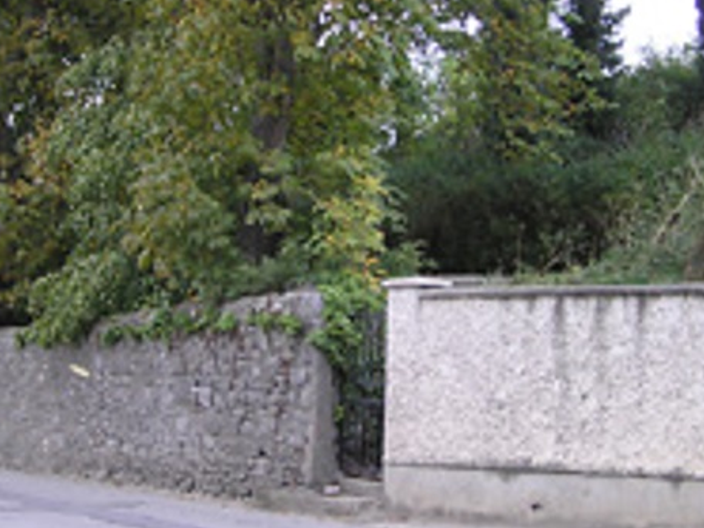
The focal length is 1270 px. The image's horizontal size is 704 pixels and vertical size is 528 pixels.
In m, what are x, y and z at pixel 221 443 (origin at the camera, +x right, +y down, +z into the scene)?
(-1.47, 2.02, 14.35)

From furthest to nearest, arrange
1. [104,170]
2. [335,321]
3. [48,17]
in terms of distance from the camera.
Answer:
[48,17] > [104,170] > [335,321]

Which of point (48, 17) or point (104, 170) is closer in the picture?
point (104, 170)

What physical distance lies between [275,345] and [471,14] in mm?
5975

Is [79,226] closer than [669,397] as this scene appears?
No

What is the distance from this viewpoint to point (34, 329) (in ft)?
59.1

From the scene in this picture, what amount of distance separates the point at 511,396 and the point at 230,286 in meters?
4.17

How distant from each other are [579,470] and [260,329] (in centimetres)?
416

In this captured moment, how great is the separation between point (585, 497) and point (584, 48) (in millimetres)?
15573

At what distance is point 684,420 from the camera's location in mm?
10885

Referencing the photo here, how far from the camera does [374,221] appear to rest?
1440cm

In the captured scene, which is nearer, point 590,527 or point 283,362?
point 590,527

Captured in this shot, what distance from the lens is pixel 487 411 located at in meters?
11.9

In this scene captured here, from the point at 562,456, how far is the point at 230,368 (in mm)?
4405

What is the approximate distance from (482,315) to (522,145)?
636 cm

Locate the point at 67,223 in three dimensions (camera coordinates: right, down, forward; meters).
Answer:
(-3.97, -0.57, 17.72)

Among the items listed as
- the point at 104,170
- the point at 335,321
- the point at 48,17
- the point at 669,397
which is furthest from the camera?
the point at 48,17

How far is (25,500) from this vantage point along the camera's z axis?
14.2 meters

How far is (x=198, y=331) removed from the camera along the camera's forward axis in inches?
586

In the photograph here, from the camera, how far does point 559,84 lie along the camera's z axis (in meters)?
17.7

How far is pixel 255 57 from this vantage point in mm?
15197

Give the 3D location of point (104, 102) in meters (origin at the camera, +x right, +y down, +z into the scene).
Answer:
(-3.39, -2.21, 17.37)

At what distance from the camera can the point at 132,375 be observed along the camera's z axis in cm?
1604
